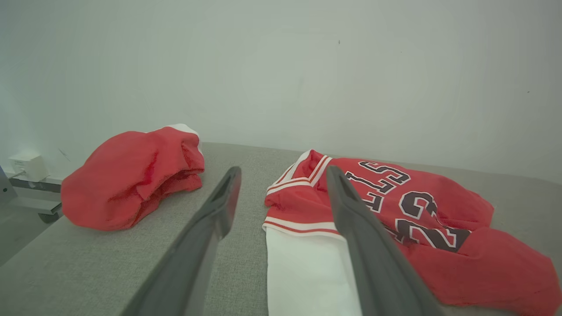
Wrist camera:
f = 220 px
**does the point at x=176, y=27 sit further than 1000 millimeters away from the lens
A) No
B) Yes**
A) No

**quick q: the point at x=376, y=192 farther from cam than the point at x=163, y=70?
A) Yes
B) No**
B) No

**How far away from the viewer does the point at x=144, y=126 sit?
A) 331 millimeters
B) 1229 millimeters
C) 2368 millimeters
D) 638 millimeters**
D) 638 millimeters

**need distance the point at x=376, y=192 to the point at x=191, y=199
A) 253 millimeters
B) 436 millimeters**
A) 253 millimeters

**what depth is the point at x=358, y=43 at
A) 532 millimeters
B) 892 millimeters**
A) 532 millimeters

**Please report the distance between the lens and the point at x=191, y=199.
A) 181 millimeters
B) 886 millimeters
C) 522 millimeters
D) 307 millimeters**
D) 307 millimeters

